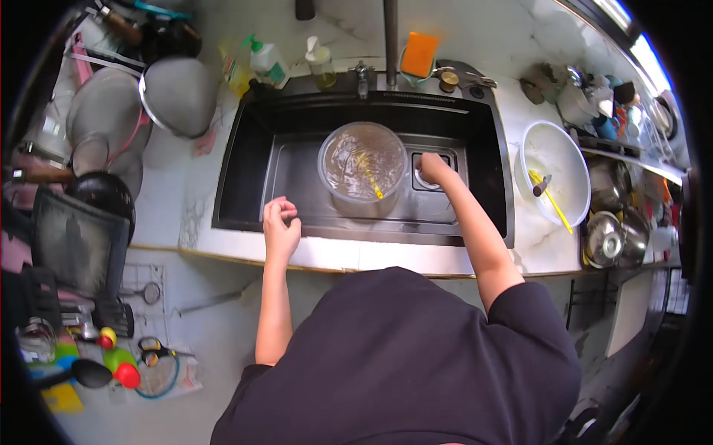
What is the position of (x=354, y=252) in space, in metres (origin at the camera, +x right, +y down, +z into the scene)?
(0.011, 0.054, 0.465)

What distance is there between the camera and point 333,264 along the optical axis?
18.32 inches

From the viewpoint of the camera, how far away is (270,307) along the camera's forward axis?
357 mm

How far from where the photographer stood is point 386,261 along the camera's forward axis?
0.457 metres

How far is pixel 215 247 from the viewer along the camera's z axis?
52.1 centimetres

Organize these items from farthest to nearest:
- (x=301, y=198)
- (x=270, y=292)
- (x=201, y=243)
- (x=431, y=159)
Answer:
1. (x=301, y=198)
2. (x=201, y=243)
3. (x=431, y=159)
4. (x=270, y=292)

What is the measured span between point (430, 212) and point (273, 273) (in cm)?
54.2

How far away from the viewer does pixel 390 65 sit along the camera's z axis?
451 mm

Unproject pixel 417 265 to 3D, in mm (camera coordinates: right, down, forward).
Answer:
(139, 80, 444)

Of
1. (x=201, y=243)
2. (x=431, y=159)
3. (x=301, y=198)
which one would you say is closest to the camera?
(x=431, y=159)

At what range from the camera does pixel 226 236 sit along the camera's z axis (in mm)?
519

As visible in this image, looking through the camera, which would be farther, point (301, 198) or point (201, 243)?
point (301, 198)

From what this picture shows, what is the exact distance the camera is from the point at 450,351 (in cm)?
16.3

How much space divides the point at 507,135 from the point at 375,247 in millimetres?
456

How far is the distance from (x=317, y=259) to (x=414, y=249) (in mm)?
201

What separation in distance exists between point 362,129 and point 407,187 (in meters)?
0.236

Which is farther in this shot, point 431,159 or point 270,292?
point 431,159

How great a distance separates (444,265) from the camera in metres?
0.444

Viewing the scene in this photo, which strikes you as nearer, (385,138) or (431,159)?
(431,159)

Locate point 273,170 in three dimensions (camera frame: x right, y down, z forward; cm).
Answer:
(-27.6, -20.5, 78.1)

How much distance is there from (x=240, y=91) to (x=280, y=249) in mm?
564

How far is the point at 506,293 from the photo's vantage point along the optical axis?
0.828ft

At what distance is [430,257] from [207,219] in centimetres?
56.6
